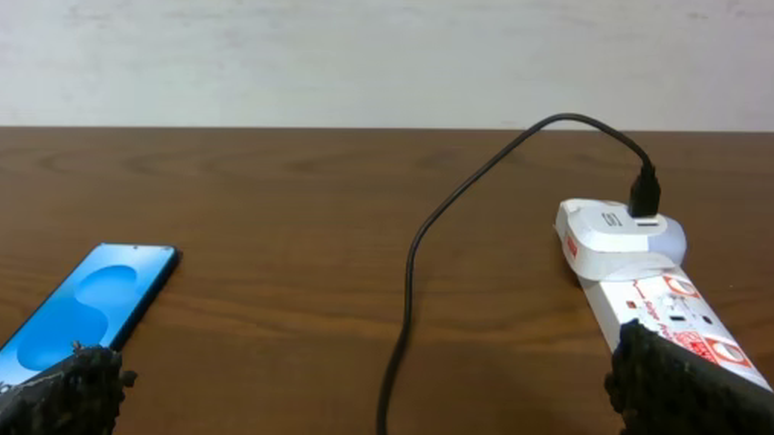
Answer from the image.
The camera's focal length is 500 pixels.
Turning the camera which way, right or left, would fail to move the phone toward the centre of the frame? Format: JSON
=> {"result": "right"}
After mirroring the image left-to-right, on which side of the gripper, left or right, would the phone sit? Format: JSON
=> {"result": "right"}
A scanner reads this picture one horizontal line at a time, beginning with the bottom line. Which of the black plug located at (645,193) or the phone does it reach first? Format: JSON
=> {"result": "the phone"}
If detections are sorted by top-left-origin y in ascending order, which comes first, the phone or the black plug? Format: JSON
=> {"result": "the black plug"}
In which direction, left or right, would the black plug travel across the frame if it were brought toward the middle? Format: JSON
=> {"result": "left"}
